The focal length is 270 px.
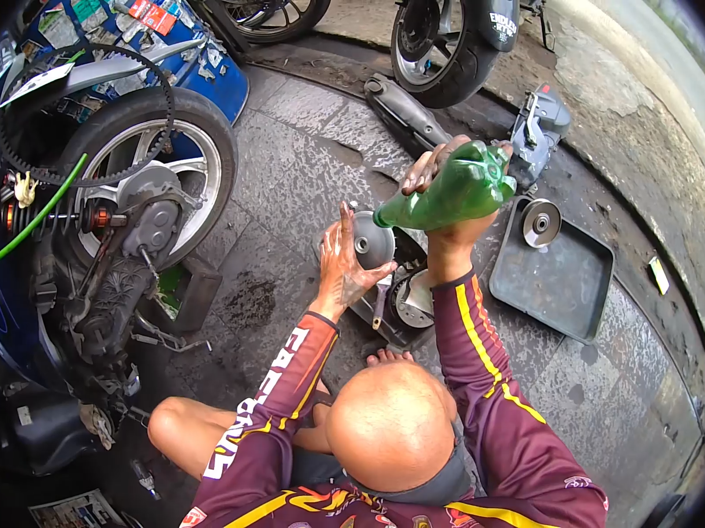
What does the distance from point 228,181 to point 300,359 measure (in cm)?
46.8

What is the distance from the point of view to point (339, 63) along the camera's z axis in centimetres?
80.9

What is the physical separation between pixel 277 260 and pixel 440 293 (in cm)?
52.5

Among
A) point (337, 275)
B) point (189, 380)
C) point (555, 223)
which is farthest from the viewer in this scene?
point (189, 380)

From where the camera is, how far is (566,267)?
1.785 feet

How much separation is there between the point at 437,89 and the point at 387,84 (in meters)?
0.16

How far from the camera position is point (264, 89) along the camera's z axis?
82.1 centimetres

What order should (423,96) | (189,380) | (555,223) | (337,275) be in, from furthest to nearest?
(189,380), (423,96), (555,223), (337,275)

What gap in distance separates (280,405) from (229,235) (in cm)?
57.6

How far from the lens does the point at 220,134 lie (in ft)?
1.56

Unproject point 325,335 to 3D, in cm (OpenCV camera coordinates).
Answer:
(-4.1, 10.8, 39.8)

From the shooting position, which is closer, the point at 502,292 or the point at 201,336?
the point at 502,292

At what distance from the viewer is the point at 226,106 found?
2.445 ft

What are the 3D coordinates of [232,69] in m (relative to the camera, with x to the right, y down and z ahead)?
(-0.436, -0.706, 0.724)

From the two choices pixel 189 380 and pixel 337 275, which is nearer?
pixel 337 275

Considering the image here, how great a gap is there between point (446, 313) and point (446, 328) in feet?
0.06

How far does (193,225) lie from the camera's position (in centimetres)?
61.7

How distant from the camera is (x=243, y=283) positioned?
72.2cm

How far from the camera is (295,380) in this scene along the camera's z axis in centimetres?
36.1

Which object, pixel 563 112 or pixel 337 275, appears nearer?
pixel 337 275

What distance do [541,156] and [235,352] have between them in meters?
1.00

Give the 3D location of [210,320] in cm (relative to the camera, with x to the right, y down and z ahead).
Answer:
(-42.9, 17.2, 72.9)

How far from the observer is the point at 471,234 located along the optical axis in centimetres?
23.0
